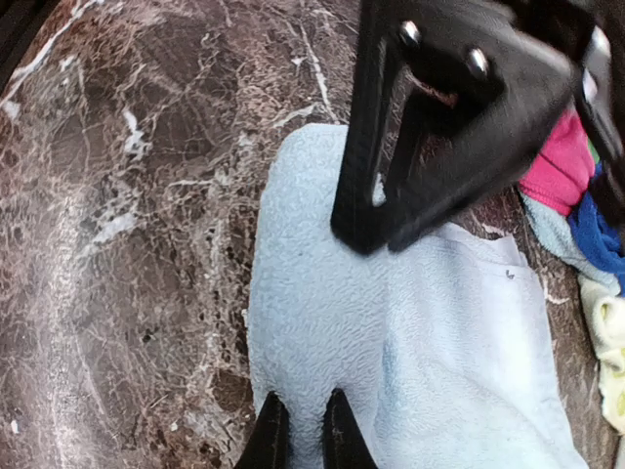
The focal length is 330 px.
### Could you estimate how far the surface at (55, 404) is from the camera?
8.7 centimeters

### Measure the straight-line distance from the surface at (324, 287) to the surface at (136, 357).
7.4 centimeters

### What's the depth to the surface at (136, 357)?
10.6 centimeters

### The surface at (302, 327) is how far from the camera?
9.1 centimeters

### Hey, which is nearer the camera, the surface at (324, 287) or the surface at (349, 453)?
The surface at (349, 453)

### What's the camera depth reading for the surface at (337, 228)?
9.4 centimeters

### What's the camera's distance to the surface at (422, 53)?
7.2 centimeters

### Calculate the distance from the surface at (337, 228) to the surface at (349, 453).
5.9 centimeters

